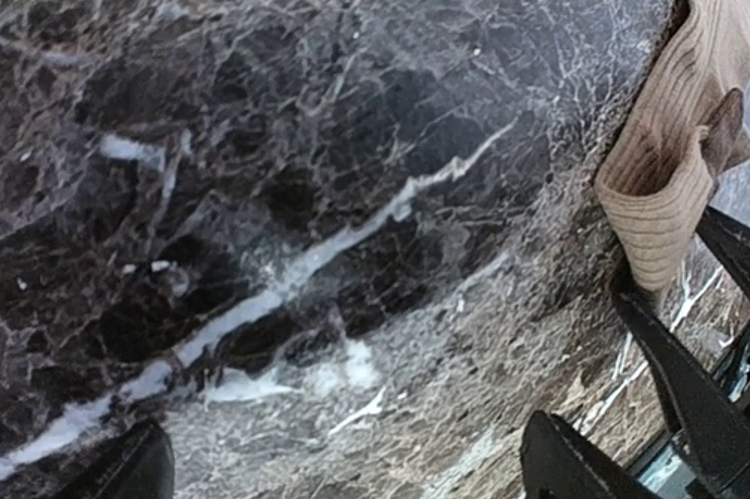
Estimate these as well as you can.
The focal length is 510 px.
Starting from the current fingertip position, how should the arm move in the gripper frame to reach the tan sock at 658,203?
Approximately 93 mm to the right, 27 mm up and 54 mm forward.
